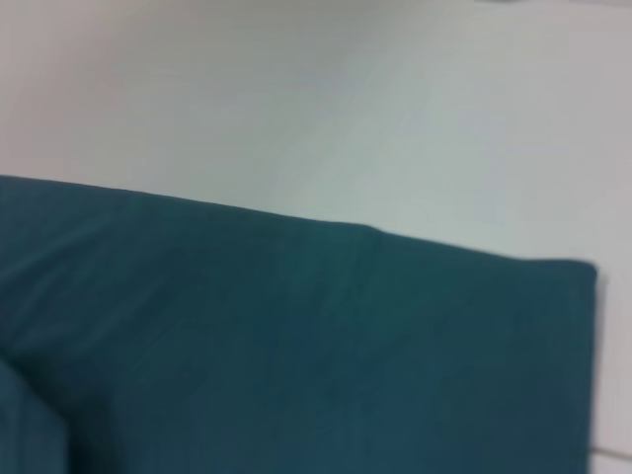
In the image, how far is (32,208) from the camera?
49.2cm

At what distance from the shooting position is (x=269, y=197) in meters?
0.496

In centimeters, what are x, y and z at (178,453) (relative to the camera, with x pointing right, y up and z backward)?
(-7.8, -11.7, -33.0)

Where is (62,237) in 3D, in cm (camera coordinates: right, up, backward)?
(-19.9, 0.2, -46.3)

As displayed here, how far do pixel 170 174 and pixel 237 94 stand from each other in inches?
5.71

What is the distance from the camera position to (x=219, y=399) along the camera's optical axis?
35.4cm

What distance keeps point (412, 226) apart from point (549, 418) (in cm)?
17.6

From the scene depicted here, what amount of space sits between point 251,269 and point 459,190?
0.186 m

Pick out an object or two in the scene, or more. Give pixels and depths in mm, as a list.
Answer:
- shirt [297, 346]: 380 mm

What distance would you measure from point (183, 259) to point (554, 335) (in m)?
0.261

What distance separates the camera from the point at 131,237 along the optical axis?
0.463 m

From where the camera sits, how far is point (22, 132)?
23.08 inches

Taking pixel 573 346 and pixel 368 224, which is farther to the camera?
pixel 368 224

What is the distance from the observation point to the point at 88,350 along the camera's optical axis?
38.4 centimetres

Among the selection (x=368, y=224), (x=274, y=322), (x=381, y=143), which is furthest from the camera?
(x=381, y=143)

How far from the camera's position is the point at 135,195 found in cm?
50.3

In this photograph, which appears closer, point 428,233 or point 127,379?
point 127,379

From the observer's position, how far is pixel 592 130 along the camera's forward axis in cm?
54.9
